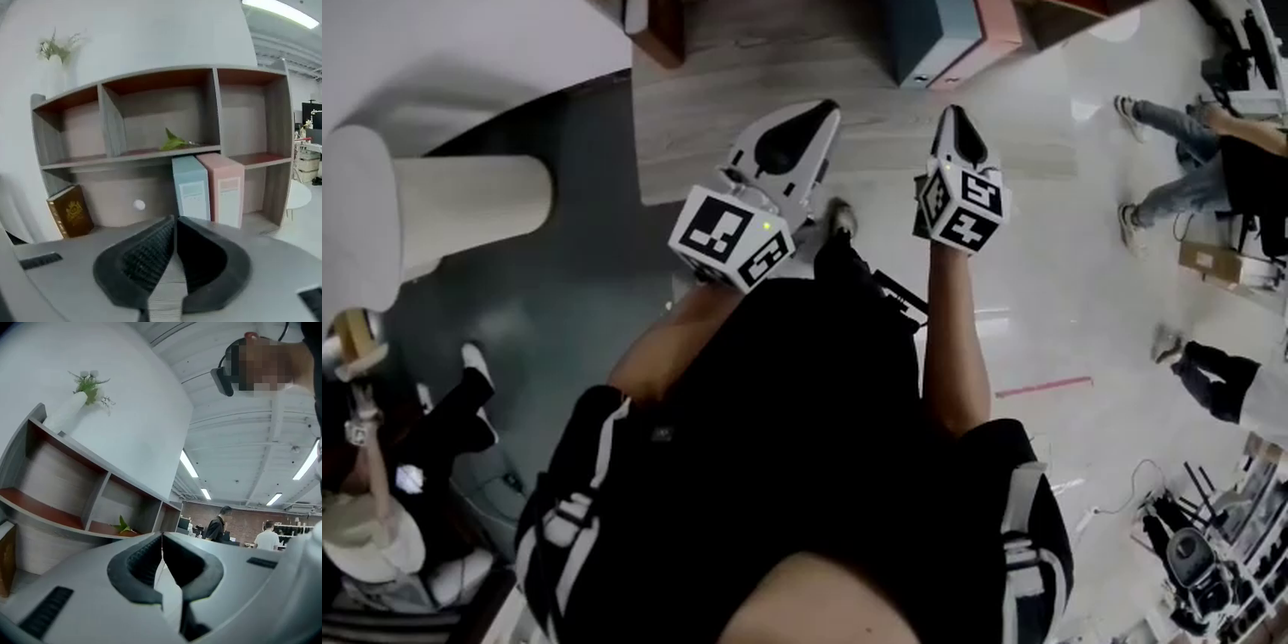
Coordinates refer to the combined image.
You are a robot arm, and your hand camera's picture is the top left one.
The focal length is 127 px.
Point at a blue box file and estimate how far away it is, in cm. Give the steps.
Pixel: (191, 188)
Opposite edges: (176, 190), (207, 186)
Apparent span = sqrt((207 - 176)^2 + (190 - 186)^2) = 31 px
Actual span ≈ 5.3 cm
Distance = focal length * actual span / apparent span = 127 * 5.3 / 31 = 21.7 cm
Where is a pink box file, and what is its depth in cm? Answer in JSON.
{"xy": [226, 188], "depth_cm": 21.3}
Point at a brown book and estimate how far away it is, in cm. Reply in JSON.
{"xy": [72, 211], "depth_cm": 38.6}
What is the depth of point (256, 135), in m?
0.449
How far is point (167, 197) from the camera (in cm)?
49.0
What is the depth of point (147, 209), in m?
0.498
